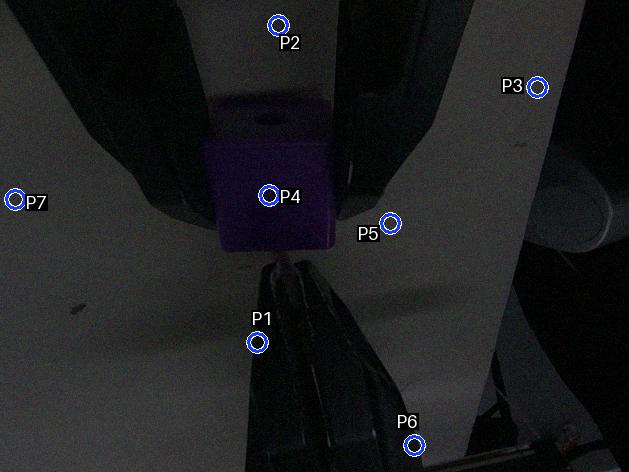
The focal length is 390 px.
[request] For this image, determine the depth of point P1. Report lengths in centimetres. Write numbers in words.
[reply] seven centimetres
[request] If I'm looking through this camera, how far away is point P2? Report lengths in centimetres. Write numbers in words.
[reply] nine centimetres
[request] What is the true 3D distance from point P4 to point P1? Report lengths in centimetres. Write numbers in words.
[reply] three centimetres
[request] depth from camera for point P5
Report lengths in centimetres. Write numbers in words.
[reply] thirteen centimetres
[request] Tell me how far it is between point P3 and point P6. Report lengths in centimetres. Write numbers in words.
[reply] ten centimetres
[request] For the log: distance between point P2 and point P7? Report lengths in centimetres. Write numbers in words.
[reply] nine centimetres
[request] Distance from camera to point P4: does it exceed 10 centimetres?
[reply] no
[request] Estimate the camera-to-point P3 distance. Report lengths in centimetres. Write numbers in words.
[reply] ten centimetres
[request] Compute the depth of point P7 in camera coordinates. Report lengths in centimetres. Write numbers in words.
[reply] eleven centimetres
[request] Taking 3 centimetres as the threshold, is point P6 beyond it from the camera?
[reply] yes
